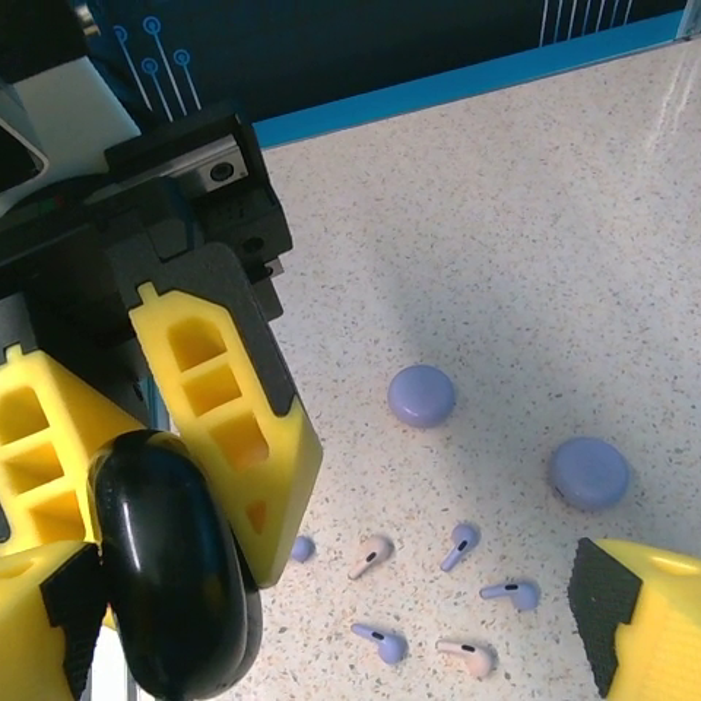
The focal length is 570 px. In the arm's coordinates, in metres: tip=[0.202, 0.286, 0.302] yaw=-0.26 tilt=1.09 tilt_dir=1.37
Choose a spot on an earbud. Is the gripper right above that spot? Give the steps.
Earbud: at (465, 536)
Where the gripper would land: below the image
Gap right in the image ≈ 0.051 m
Gap up in the image ≈ 0.095 m
Image right, in the arm's axes = (cos(yaw), sin(yaw)) = (cos(-0.26), sin(-0.26)) = (0.966, -0.257)
Image up, in the arm's axes = (-sin(yaw), cos(yaw)) = (0.257, 0.966)
Move = gap right × image right + gap up × image up = 0.051 × (0.966, -0.257) + 0.095 × (0.257, 0.966) = (0.074, 0.079) m
Target = tip + move = (0.202, 0.286) + (0.074, 0.079) = (0.276, 0.365) m
Length of the move = √(0.074² + 0.079²) = 0.108 m
Lined up (within 0.02 m)? 0.108 ≥ 0.02, so no
